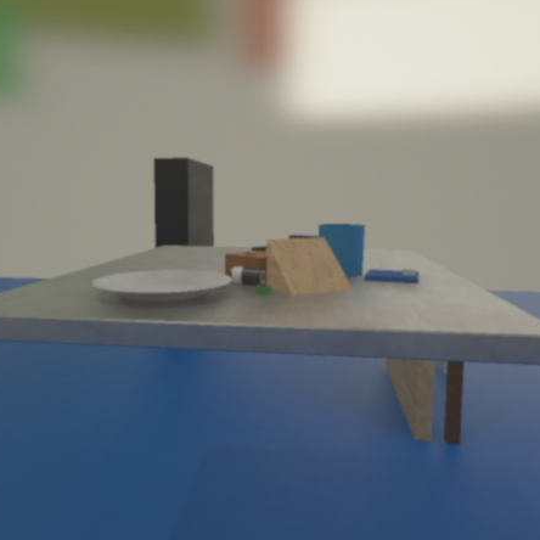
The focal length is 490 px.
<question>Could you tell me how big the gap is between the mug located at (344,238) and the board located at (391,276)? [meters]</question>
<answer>Around 0.010 m.</answer>
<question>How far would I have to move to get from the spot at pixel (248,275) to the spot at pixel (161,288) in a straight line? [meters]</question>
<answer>Around 0.130 m.</answer>
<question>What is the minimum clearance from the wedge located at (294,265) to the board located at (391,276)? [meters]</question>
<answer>Around 0.064 m.</answer>
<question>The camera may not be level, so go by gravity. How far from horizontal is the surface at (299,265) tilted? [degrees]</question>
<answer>Around 42°.</answer>
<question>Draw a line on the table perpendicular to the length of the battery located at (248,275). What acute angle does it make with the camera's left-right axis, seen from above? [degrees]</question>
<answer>Around 71°.</answer>
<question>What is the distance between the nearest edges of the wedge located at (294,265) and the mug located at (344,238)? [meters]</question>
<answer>Around 0.052 m.</answer>
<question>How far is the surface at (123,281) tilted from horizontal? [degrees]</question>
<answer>Around 21°.</answer>
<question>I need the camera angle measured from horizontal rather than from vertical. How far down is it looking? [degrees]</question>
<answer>Around 8°.</answer>
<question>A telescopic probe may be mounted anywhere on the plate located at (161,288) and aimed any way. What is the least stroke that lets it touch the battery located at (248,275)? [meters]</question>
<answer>Around 0.017 m.</answer>
